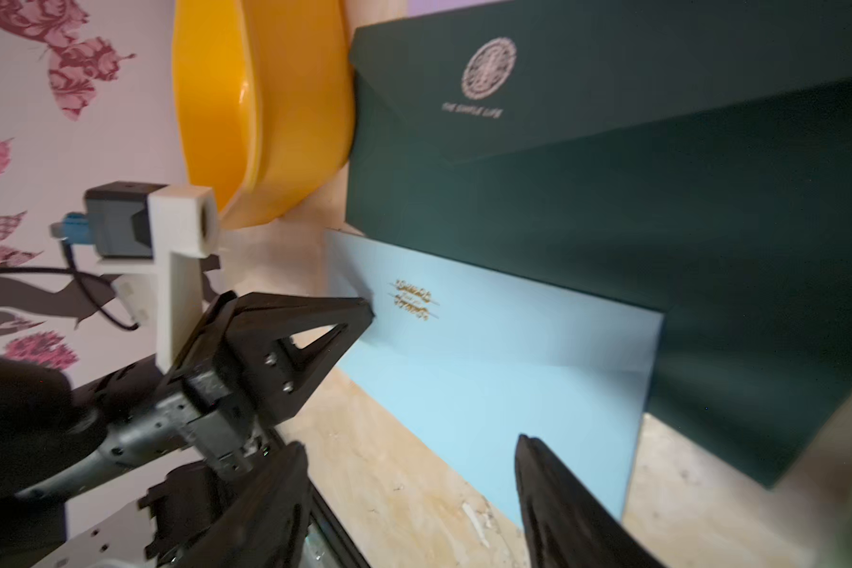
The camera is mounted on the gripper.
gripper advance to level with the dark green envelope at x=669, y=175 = 3.0 centimeters
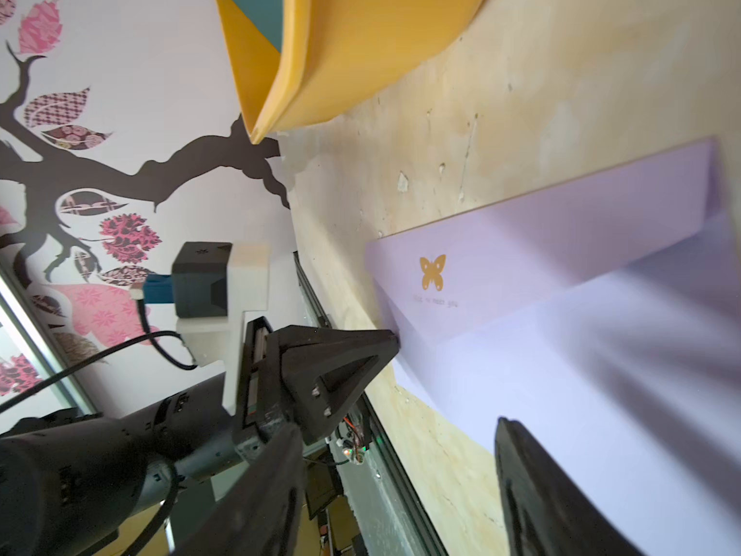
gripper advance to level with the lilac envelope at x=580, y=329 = 1.7 centimeters
